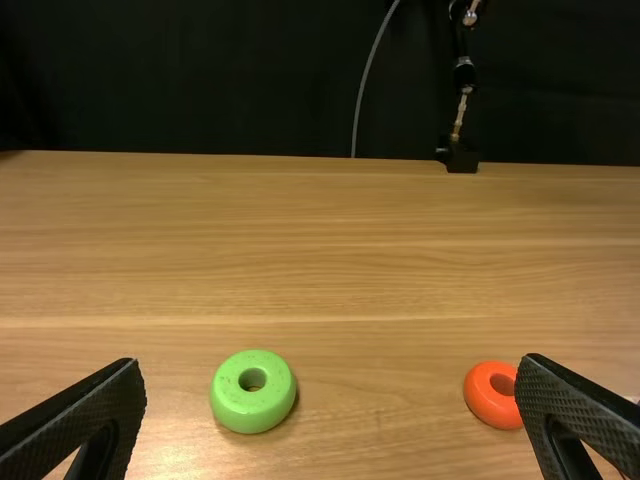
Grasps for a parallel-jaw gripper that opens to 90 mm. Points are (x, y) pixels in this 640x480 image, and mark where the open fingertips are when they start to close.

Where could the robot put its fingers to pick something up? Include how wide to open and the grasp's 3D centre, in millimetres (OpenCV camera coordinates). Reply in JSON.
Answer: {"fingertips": [[193, 404], [311, 390]], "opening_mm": 73, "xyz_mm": [-43, 99, 243]}

